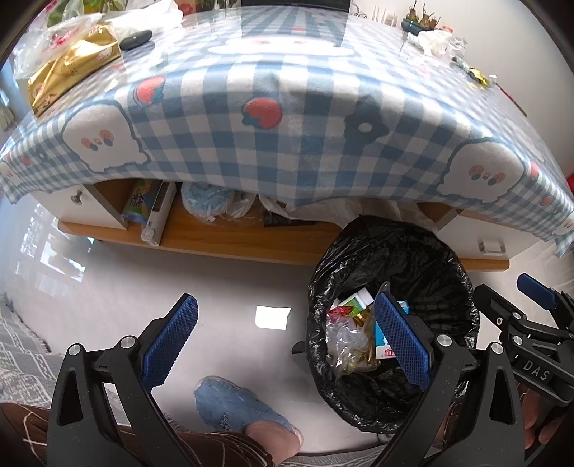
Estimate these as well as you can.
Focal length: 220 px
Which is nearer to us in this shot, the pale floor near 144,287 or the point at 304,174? The closer one is the point at 304,174.
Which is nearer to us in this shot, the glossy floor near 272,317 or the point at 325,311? The closer one is the point at 325,311.
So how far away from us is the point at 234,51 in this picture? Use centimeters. 12 cm, roughly.
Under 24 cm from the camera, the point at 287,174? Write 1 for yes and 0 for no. 1
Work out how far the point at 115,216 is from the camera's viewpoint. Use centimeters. 33 cm.
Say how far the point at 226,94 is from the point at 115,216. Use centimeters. roughly 37 cm
